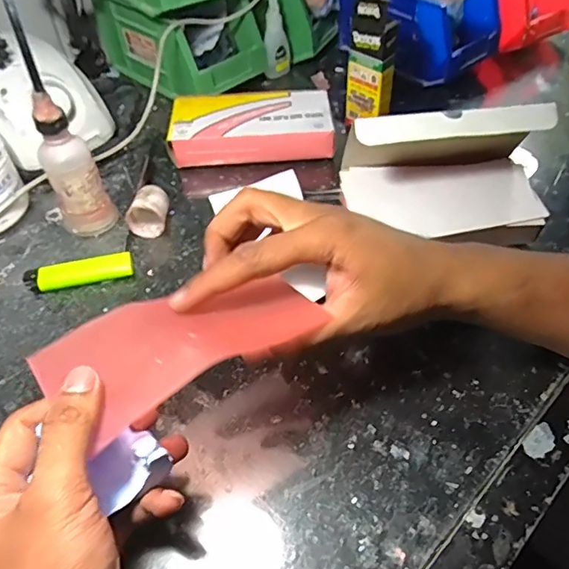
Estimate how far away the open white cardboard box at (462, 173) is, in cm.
39.3
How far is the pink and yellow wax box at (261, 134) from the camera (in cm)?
50.4
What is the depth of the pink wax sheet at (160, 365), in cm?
26.8
